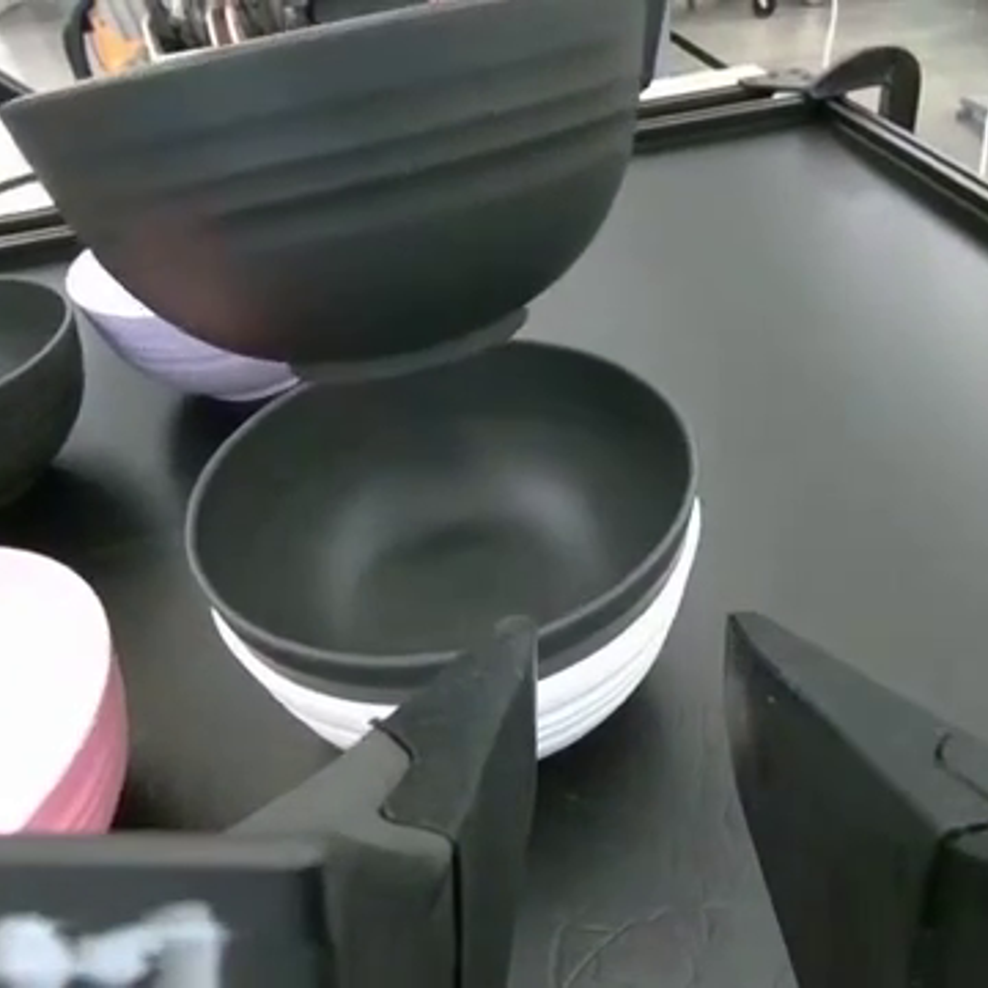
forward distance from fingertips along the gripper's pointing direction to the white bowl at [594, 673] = 10 centimetres
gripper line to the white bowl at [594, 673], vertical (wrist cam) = 6 centimetres down
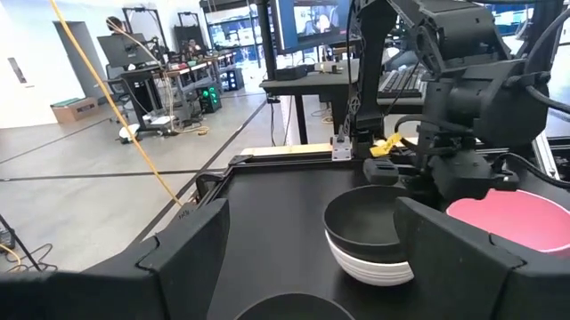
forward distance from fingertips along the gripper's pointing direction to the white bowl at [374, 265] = 19 centimetres
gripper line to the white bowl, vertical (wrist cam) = 18 centimetres down
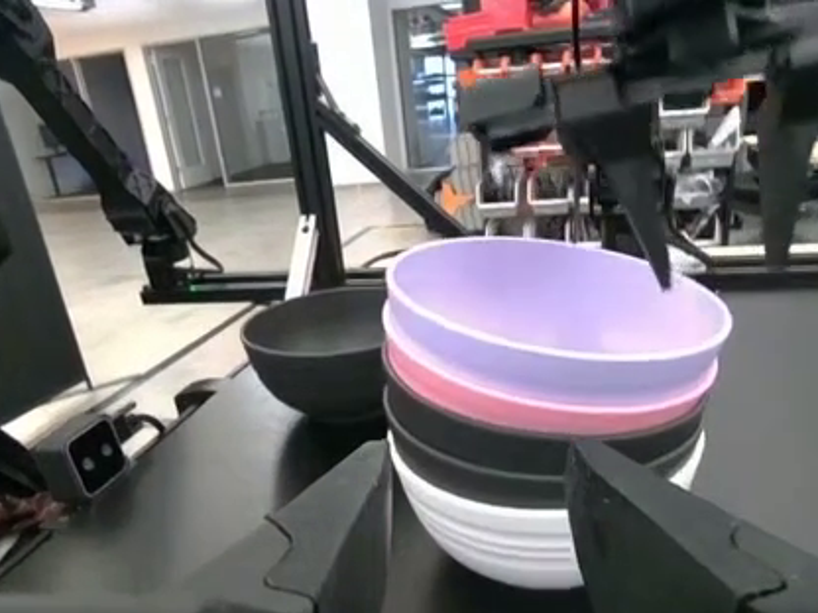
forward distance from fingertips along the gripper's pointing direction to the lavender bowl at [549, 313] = 23 centimetres
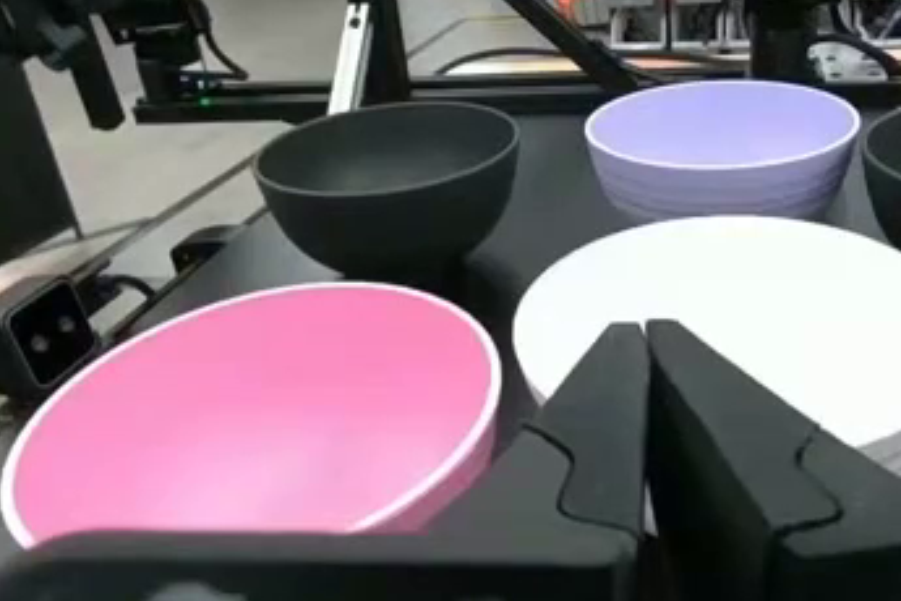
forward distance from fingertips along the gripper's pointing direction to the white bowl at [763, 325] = 19 centimetres
